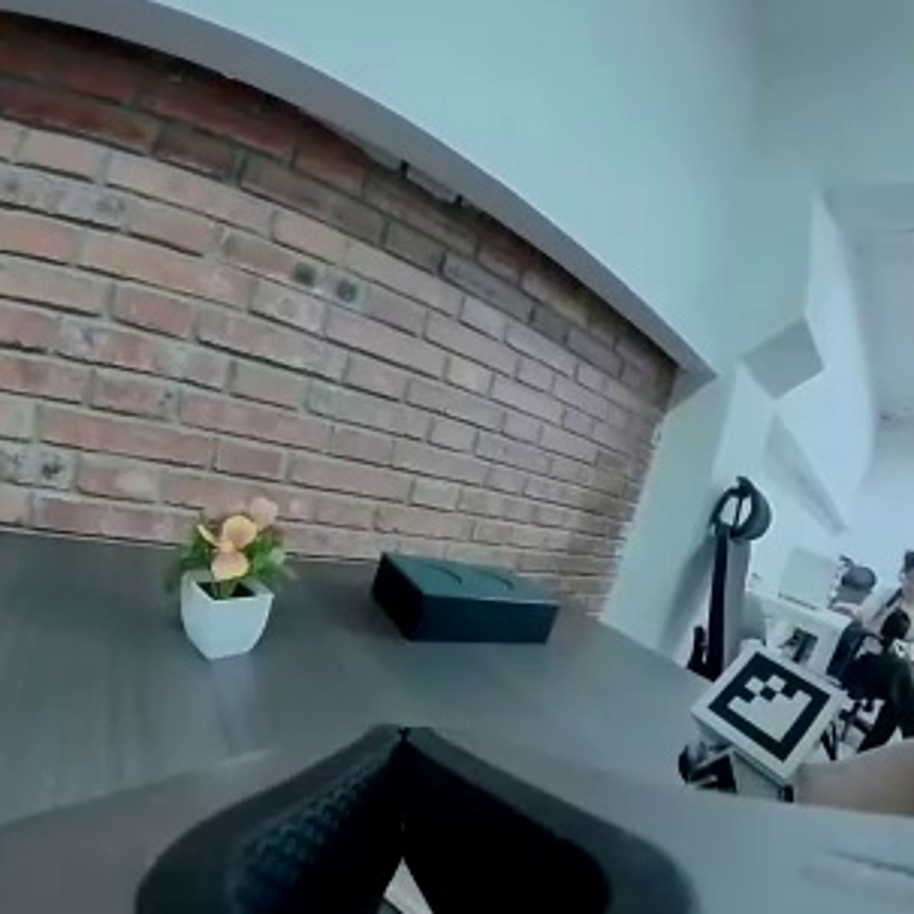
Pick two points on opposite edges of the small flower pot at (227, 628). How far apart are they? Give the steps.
Actual size ≈ 8.0 cm
Edge pixels: (182, 611), (264, 630)
Apparent size = sqrt((264 - 182)^2 + (630 - 611)^2) = 84 px
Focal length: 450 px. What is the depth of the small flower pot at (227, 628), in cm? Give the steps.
Depth = focal length * actual size / apparent size = 450 * 8.0 / 84 = 42.9 cm
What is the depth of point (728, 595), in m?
1.053
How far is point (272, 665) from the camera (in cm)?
42.8
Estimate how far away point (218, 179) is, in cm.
51.9
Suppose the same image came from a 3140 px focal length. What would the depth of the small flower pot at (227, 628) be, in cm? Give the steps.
Depth = focal length * actual size / apparent size = 3140 * 8.0 / 84 = 299.0 cm
